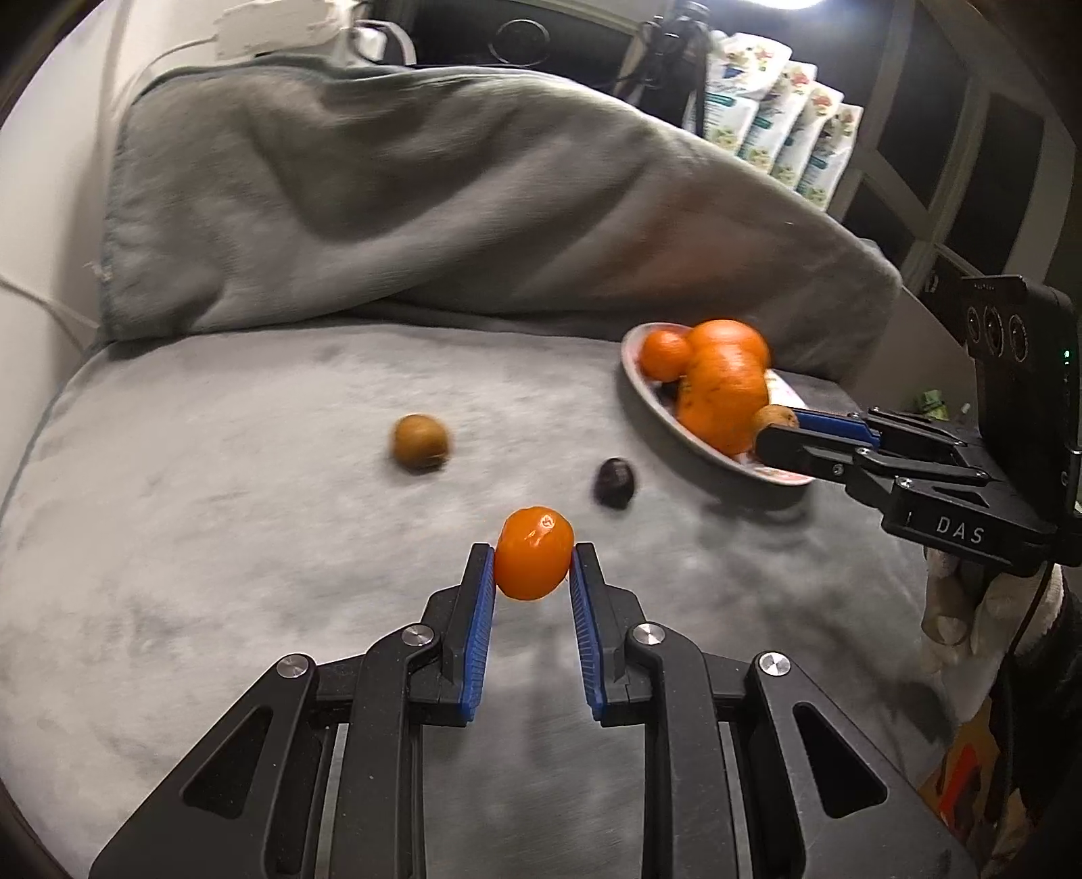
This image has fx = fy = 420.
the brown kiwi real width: 0.03 meters
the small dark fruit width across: 0.02 meters
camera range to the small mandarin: 0.11 meters
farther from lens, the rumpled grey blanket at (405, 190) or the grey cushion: The rumpled grey blanket
